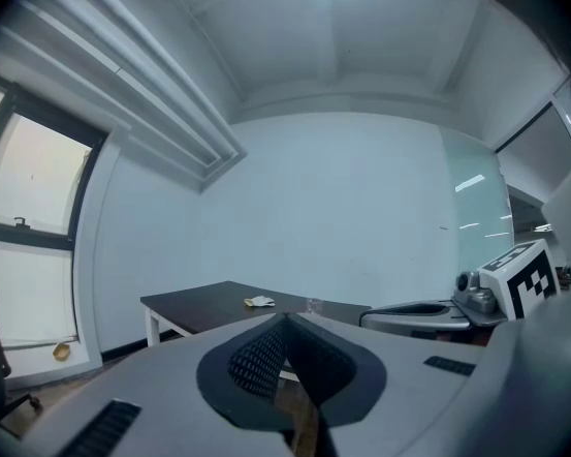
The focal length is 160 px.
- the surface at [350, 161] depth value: 4.8 feet
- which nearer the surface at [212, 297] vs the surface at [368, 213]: The surface at [212, 297]
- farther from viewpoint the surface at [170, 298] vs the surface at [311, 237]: The surface at [311, 237]
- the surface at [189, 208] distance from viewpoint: 5.7 feet
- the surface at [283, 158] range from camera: 5.4 feet
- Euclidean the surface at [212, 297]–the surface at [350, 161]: 5.5 feet
